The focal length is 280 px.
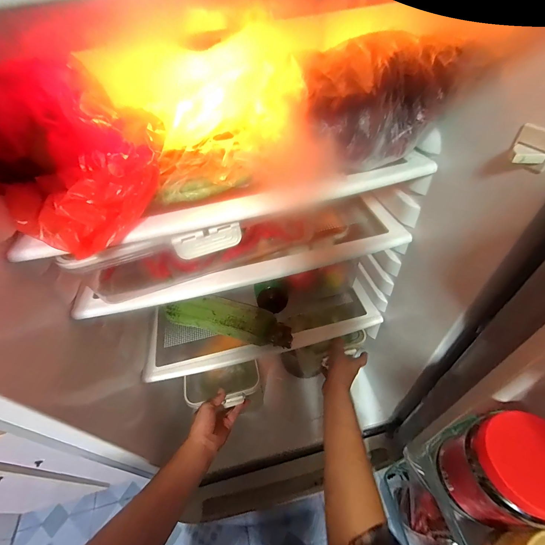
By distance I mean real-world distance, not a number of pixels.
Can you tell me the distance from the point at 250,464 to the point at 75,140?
63.0 cm

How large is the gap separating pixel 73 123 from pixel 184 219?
12.1 cm

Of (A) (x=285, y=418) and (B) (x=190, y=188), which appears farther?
(A) (x=285, y=418)

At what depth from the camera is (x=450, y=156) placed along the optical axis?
276 mm

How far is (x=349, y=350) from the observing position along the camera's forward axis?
0.537 meters

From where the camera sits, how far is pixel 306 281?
0.502 metres

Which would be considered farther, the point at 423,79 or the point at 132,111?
the point at 132,111

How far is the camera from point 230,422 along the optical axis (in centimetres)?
51.6

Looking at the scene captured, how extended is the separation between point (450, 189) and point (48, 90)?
0.390 m

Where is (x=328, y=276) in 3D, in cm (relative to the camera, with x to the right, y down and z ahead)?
(10.4, 0.8, 51.0)

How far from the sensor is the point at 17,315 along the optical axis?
30.2 centimetres

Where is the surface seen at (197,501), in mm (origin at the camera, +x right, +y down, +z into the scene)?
(-154, 469, 567)

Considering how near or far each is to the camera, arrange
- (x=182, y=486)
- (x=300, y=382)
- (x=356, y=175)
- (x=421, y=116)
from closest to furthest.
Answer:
(x=421, y=116), (x=356, y=175), (x=182, y=486), (x=300, y=382)

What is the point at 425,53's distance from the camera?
23.2cm

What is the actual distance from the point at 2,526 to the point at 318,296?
1475mm

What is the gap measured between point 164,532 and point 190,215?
0.405 meters

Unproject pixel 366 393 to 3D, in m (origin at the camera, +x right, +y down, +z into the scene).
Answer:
(0.217, 0.279, 0.637)

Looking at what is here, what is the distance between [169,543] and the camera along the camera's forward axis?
40.86 inches

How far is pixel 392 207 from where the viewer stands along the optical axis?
0.366 meters

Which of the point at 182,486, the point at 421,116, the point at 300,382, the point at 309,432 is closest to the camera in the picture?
the point at 421,116

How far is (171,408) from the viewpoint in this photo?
1.725 feet

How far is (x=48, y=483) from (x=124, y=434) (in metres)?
1.066

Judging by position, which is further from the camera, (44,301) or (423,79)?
(44,301)
